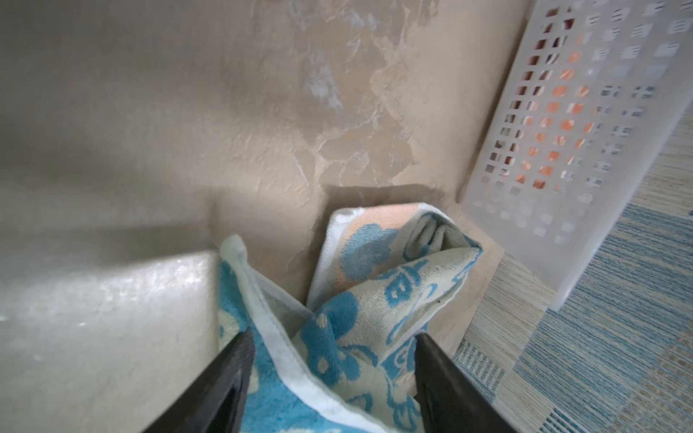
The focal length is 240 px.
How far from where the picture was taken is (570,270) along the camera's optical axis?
6.61 inches

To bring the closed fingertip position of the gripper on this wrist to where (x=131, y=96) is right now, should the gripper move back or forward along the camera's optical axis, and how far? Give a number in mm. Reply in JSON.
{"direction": "back", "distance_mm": 17}

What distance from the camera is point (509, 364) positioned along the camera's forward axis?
22.35 inches

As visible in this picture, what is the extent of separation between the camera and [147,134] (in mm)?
83

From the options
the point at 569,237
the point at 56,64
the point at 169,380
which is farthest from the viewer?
the point at 569,237

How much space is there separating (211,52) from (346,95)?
64mm

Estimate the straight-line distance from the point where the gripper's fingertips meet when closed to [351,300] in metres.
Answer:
0.065

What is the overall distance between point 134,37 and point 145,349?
11.7 cm

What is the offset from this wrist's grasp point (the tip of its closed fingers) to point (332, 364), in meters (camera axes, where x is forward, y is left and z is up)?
(0.045, 0.000, -0.033)

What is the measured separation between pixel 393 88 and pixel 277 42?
0.248 feet

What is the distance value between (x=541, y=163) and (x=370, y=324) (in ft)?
0.584

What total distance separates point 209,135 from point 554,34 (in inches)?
10.06

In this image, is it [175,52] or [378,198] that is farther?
[378,198]

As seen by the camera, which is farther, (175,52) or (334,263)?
(334,263)

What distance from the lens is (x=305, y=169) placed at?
0.418 feet

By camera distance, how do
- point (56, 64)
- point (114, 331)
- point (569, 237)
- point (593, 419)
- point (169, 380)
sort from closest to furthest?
1. point (56, 64)
2. point (114, 331)
3. point (169, 380)
4. point (569, 237)
5. point (593, 419)

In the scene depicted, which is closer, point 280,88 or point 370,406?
point 280,88

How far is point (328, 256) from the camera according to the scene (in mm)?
153

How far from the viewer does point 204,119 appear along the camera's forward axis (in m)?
0.091

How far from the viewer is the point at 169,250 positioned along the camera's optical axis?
0.100m

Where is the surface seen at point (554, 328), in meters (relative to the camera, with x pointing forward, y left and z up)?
(0.500, -0.458, -0.231)

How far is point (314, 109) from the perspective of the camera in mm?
118

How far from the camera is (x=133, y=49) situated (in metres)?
0.073

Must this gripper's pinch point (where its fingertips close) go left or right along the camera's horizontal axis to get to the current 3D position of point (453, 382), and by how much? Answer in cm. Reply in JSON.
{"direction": "right", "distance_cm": 3.4}

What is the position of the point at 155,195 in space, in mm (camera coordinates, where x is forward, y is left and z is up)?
(90, 66, 5)

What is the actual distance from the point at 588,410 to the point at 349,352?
64.5 centimetres

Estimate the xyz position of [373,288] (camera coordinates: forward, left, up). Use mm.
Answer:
(166, -27, -51)
